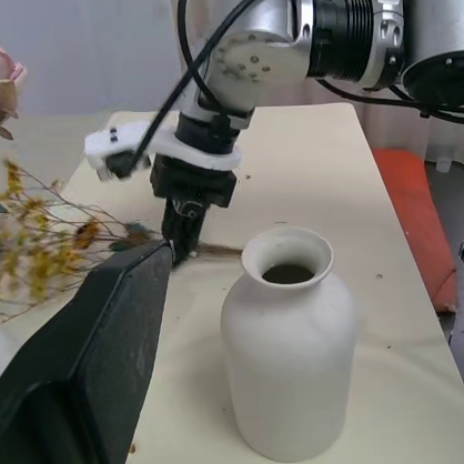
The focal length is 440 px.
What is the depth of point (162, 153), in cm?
34.1
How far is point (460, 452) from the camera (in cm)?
26.7
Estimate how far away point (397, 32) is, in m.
0.298
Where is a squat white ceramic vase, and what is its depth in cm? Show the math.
Position in the image: (286, 359)
Edge pixels: (223, 344), (354, 344)
Apparent size = 354 - 223 = 131 px
Actual size ≈ 7.0 cm
Distance = focal length · actual size / apparent size = 440 · 7.0 / 131 = 23.5 cm
